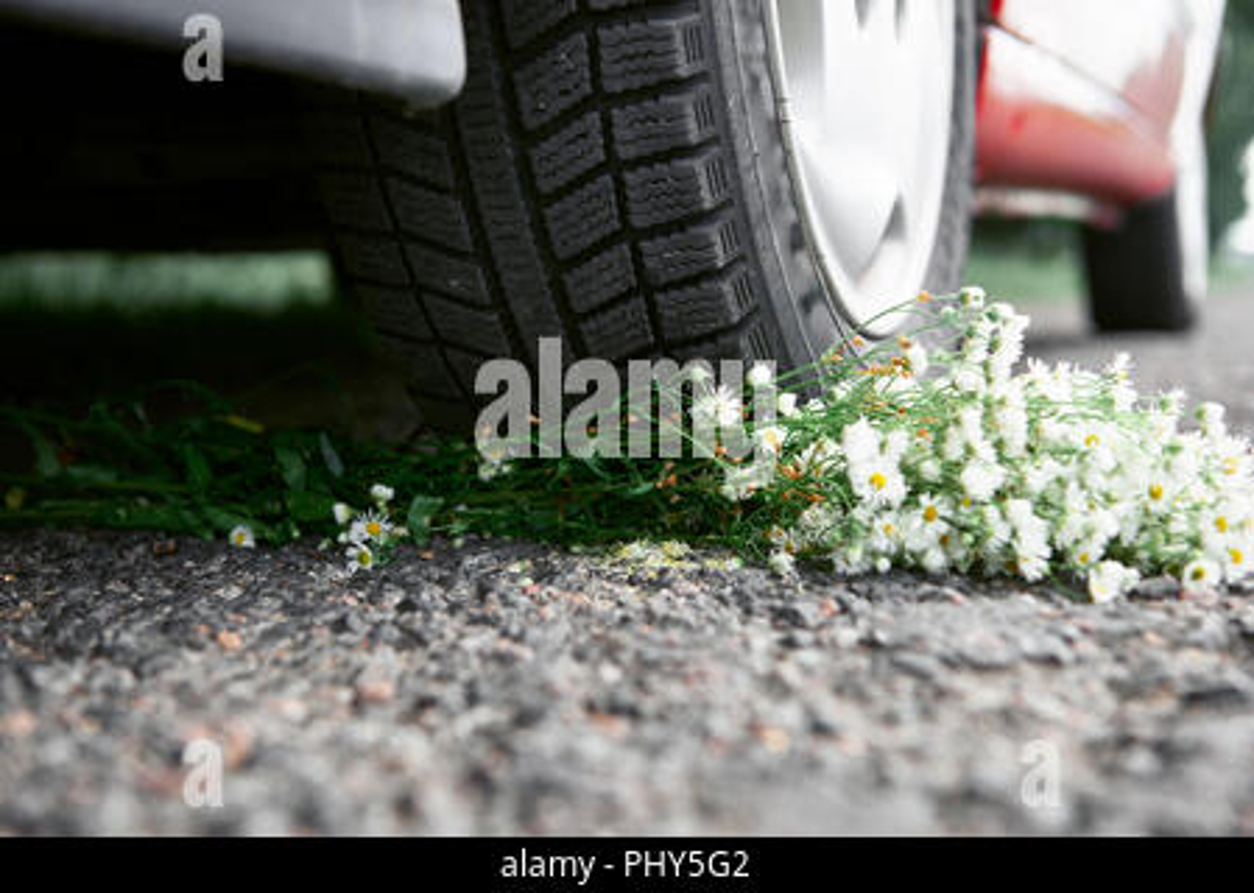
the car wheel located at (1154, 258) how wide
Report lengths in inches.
8.5 in
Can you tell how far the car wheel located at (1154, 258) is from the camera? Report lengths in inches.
107.8 in
